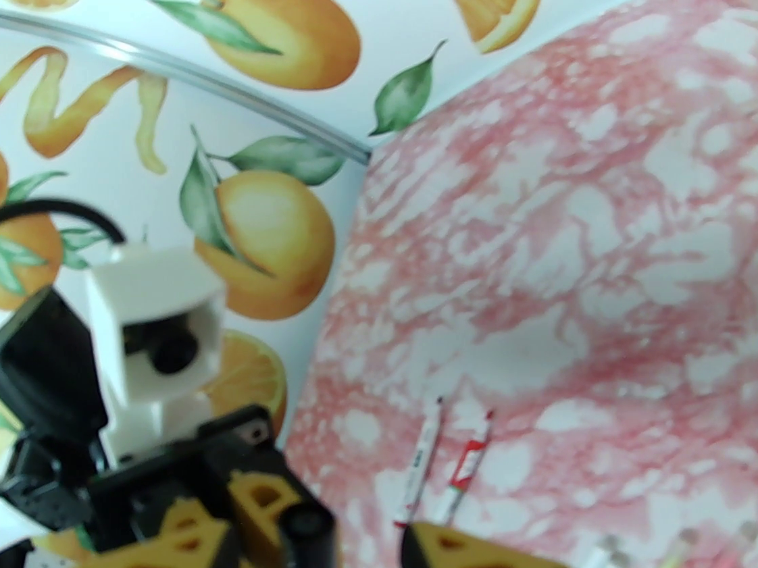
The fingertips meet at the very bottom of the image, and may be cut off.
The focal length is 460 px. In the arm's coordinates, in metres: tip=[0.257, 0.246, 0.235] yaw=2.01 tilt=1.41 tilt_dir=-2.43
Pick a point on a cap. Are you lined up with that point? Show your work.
Cap: at (310, 534)
Spot straight below the gripper: (664, 548)
Error right in the image ≈ -0.005 m
Error up in the image ≈ 0.005 m
Image right, in the arm's axes = (cos(yaw), sin(yaw)) = (cos(2.01), sin(2.01)) = (-0.425, 0.905)
Image up, in the arm's axes = (-sin(yaw), cos(yaw)) = (-0.905, -0.425)
Move = error right × image right + error up × image up = -0.005 × (-0.425, 0.905) + 0.005 × (-0.905, -0.425) = (-0.002, -0.007) m
New position = tip + move = (0.257, 0.246) + (-0.002, -0.007) = (0.255, 0.239) m
Distance to move = √((-0.002)² + (-0.007)²) = 0.007 m
Lined up (within 0.02 m)? 0.007 < 0.02, so yes
